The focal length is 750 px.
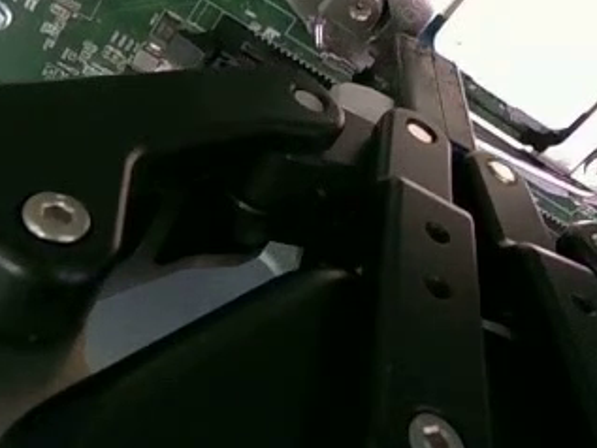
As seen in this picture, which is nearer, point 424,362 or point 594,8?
point 424,362

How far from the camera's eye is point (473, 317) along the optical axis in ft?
0.276

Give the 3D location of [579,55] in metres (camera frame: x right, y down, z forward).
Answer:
(0.059, -0.035, 0.151)

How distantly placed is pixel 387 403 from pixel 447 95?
8.6cm

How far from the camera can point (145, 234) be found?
0.329 ft

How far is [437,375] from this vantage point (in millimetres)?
74

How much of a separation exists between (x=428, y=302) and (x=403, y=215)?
0.050 feet

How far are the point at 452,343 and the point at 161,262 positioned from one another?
0.045 m

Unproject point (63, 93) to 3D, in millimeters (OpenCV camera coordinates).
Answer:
(-29, -16, 92)

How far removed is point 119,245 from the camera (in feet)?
0.258

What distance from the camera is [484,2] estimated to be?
0.146m

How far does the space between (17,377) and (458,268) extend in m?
0.049

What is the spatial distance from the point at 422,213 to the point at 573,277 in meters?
0.023

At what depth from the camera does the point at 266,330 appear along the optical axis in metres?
0.081

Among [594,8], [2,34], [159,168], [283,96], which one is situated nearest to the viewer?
[159,168]

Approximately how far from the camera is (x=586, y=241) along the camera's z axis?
120 millimetres

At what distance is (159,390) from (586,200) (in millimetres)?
142

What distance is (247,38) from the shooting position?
16.3cm

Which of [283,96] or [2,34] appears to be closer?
[283,96]

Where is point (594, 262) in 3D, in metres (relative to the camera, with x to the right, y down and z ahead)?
(0.047, 0.006, 0.116)

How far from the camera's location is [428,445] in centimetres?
6.7

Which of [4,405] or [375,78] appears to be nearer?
[4,405]

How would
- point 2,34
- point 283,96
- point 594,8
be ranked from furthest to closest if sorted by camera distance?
point 2,34
point 594,8
point 283,96
